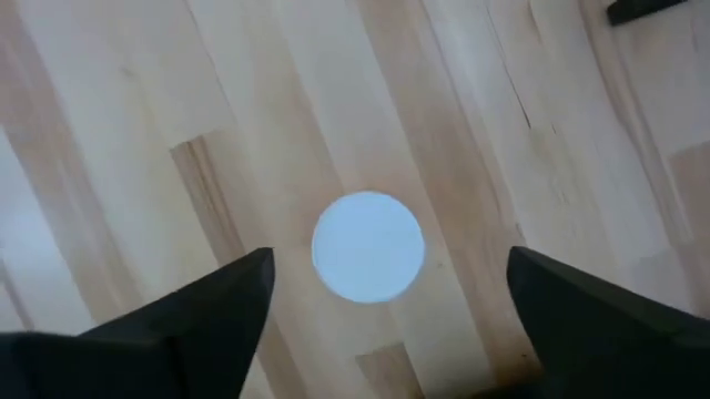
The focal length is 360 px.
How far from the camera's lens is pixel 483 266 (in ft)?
0.66

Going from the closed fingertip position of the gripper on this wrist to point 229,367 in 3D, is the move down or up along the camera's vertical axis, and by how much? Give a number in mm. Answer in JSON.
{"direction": "down", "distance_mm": 18}

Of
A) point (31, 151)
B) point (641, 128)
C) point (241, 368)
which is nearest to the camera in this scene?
point (241, 368)

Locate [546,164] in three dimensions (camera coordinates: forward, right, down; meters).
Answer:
(0.193, 0.102, -0.020)

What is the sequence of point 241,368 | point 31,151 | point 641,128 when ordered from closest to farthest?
point 241,368, point 641,128, point 31,151

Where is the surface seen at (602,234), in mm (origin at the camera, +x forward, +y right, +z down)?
(195, 134, 19)

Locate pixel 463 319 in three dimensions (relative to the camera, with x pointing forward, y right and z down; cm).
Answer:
(20.6, 6.0, 6.9)

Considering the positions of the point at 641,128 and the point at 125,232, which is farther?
the point at 125,232

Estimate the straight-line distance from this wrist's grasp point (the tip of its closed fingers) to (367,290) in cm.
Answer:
3.5

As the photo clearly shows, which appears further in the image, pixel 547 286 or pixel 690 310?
pixel 690 310

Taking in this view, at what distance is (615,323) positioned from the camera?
66 millimetres

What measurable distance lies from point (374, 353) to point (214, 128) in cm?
16.2

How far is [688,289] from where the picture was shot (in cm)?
19.4

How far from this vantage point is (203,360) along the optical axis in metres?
0.07

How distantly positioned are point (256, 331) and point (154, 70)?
182mm

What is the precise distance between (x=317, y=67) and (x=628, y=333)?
0.18m

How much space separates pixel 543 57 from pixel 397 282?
14.5 centimetres

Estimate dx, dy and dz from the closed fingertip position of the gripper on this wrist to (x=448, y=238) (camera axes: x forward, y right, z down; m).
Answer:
(0.092, 0.040, 0.003)

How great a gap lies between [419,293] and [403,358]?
42 millimetres

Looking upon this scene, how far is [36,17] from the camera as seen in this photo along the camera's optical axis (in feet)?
0.68

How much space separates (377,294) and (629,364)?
0.09 meters

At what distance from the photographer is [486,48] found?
0.622ft

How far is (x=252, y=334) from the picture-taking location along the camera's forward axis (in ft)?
0.29

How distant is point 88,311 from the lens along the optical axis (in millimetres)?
223

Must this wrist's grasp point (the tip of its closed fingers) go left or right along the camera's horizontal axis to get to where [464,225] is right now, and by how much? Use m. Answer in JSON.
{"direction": "right", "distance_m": 0.048}

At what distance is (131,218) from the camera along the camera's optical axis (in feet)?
0.70
